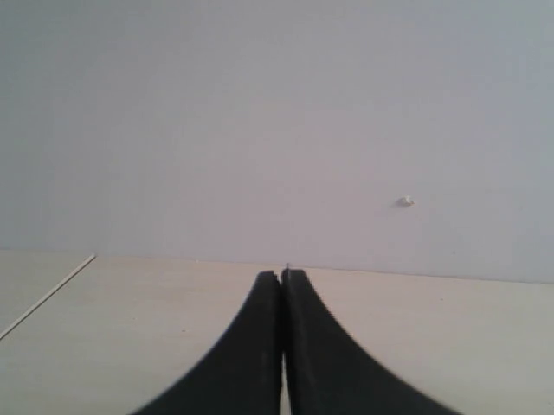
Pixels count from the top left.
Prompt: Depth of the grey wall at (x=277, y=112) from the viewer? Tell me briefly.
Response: Depth: 63.6 centimeters.

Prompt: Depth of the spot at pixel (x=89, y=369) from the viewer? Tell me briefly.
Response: Depth: 47.2 centimeters.

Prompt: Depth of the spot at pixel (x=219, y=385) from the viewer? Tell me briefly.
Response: Depth: 6.6 centimeters.

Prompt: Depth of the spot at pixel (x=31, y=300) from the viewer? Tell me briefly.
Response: Depth: 61.0 centimeters.

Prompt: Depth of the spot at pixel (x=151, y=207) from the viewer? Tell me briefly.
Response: Depth: 71.5 centimeters.

